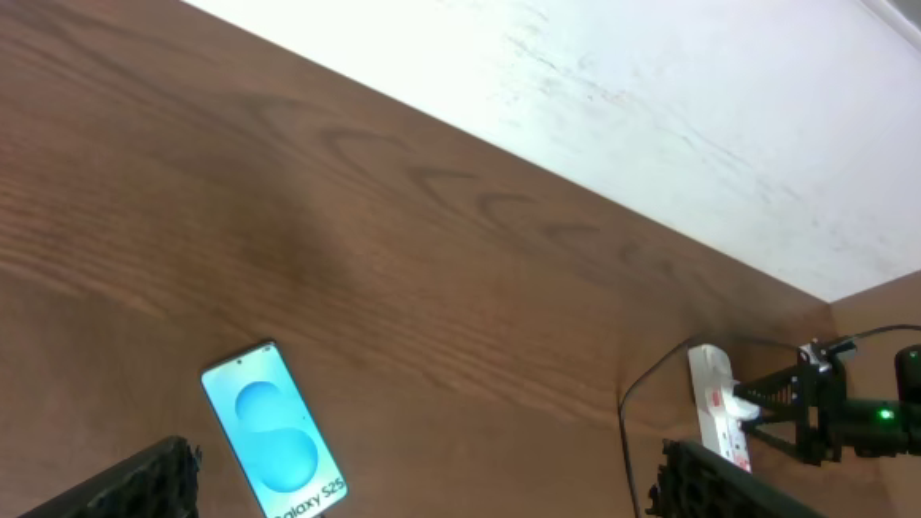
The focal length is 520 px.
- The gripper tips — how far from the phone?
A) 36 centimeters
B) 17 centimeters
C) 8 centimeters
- A
